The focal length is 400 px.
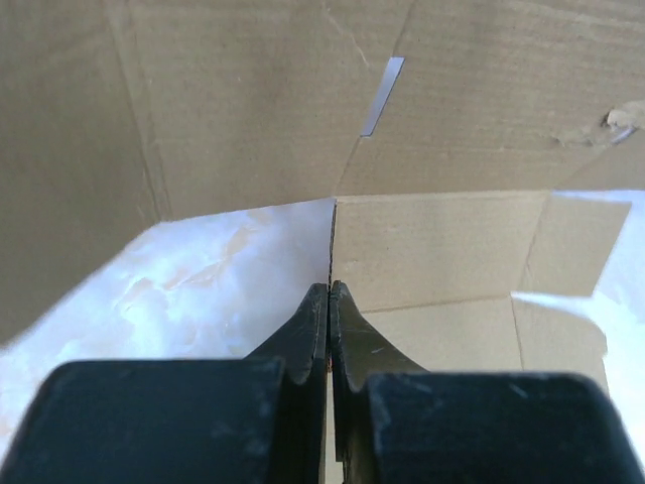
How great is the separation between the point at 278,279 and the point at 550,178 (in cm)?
13.7

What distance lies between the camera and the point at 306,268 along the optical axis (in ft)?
0.64

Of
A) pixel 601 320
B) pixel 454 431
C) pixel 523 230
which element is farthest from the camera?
pixel 601 320

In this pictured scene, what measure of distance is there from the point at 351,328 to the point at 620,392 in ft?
0.67

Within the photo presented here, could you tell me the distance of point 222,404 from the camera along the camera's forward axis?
3.2 centimetres

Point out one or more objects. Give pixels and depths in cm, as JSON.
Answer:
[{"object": "brown paper box", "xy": [443, 252], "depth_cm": 18.9}]

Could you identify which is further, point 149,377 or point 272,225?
point 272,225

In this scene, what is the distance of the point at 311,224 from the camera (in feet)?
0.65

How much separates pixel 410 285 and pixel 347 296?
7.4 centimetres

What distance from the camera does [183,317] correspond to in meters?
0.18

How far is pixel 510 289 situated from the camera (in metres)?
0.21

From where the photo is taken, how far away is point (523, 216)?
19.2cm

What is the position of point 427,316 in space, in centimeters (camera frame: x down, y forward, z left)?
(3.7, 19.9, -5.1)

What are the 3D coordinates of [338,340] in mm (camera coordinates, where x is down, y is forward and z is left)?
(22, 91, -2)

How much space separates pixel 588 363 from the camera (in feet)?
0.70

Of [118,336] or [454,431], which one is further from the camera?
[118,336]

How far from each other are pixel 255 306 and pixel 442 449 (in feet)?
0.54

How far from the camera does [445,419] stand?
31mm
